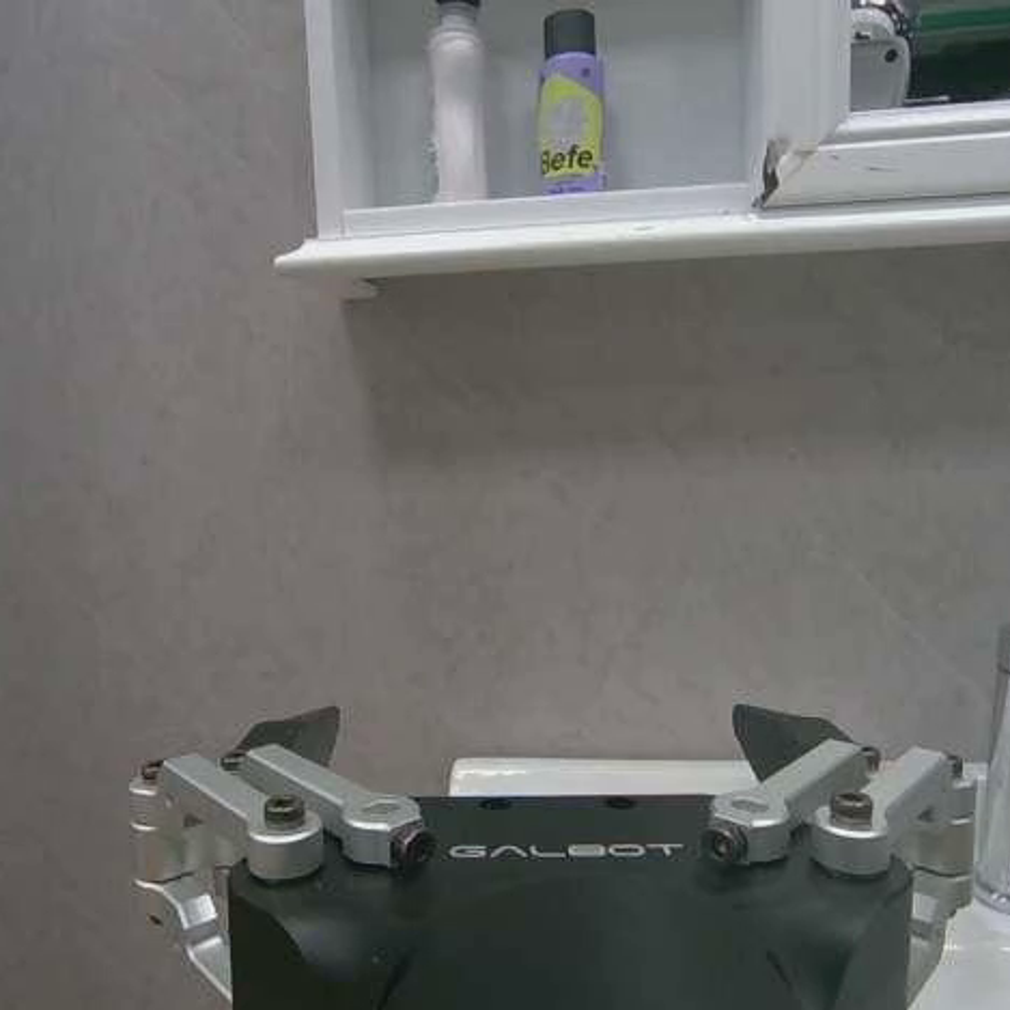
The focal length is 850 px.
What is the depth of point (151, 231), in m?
0.666
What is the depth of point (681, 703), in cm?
65.9
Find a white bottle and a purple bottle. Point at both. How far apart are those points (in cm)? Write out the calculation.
White bottle: pixel (455, 44), depth ~ 55.4 cm
Purple bottle: pixel (569, 80), depth ~ 53.9 cm
Gap across the image ~ 8.1 cm
Depth gap = 55.4 - 53.9 = 1.5 cm
Straight-line distance = sqrt(gap across the image**2 + depth gap**2) = sqrt(8.1**2 + 1.5**2) = 8.2 cm
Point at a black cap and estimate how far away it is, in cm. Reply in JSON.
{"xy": [569, 31], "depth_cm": 54.1}
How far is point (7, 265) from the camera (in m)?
0.686
